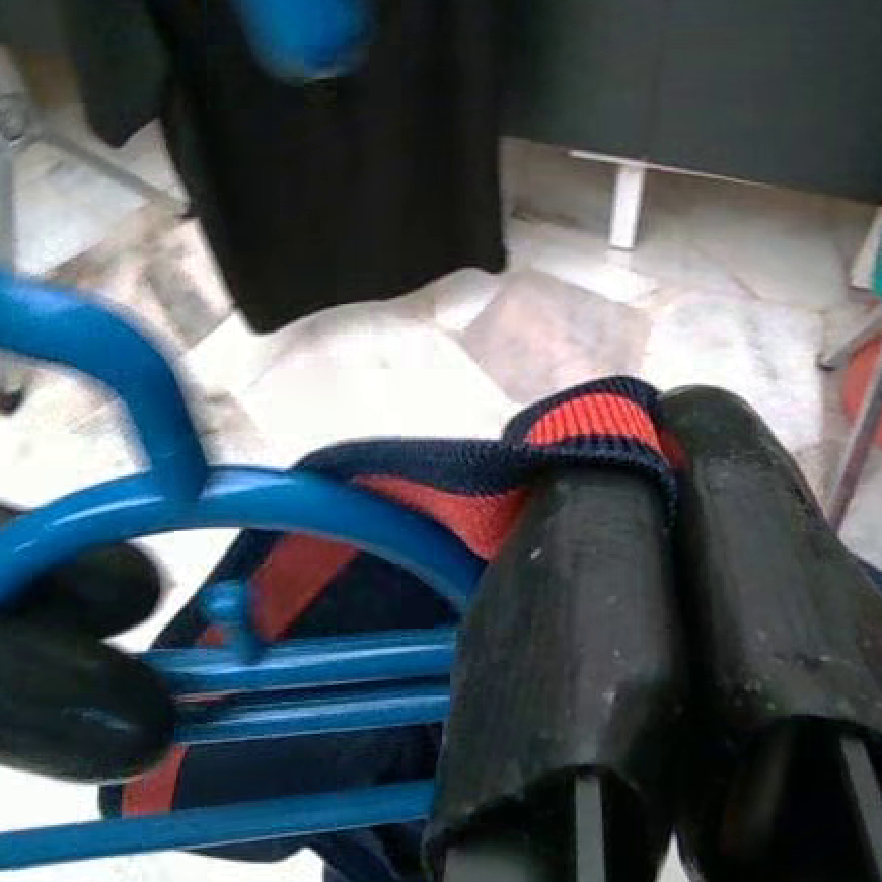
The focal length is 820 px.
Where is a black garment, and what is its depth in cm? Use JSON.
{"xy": [339, 191], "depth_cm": 96.1}
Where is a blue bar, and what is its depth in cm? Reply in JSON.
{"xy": [398, 801], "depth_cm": 13.8}
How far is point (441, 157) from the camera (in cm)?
99.2
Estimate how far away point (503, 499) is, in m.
0.078
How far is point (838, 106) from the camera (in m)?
0.956
